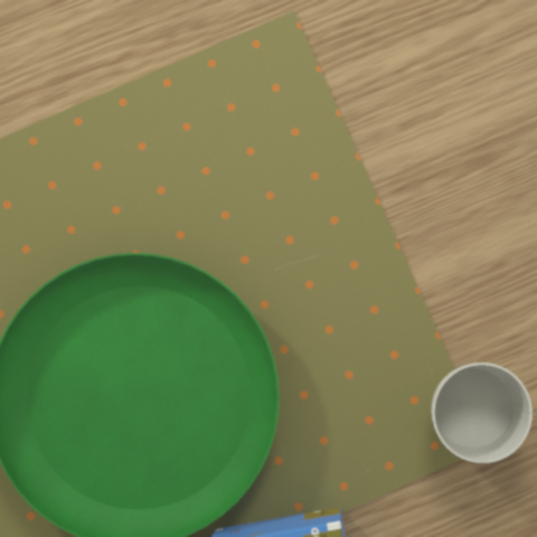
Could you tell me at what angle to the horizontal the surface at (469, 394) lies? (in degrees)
0
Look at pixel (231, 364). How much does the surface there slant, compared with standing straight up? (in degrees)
90
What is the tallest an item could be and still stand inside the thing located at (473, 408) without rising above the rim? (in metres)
0.04
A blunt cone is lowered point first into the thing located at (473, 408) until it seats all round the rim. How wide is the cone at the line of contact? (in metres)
0.05
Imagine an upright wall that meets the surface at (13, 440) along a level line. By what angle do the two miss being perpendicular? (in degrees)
38
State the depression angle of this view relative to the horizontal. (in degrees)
85
